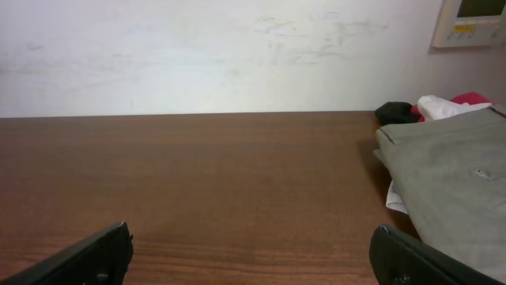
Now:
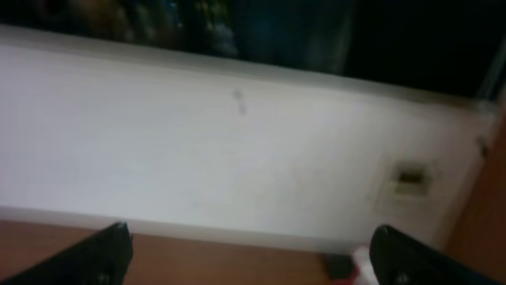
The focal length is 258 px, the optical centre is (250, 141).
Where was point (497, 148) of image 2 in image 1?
out of view
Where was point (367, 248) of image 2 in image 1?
[429, 95]
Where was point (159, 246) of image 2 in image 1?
[212, 121]
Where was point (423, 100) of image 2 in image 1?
out of view
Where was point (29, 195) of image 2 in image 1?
[94, 96]
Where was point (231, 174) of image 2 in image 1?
[270, 40]
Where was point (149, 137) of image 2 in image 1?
[184, 12]
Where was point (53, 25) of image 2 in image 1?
out of view
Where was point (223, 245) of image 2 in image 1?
[273, 116]
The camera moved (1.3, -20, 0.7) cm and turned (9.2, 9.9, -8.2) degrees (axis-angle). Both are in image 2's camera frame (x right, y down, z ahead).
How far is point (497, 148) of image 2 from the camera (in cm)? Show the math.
In image 1: out of view, so can't triangulate
Estimated depth ≈ 56.9 cm
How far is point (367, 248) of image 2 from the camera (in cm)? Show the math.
In image 1: (429, 95)
Lens distortion: small
With the camera's turn undone = (429, 95) rotated by (-9.2, -9.9, 8.2) degrees = (370, 159)
Shift in y = 159 − 248 = -89 px
Pixels from centre = 159 − 141 = 18 px
Depth = (focal length × move down − pixels from centre × move ahead) / shift = (258 × (-20) − 18 × 0.7) / (-89) = (-5160 − 12.6) / (-89) = -5172.6 / (-89) = 58.1 cm
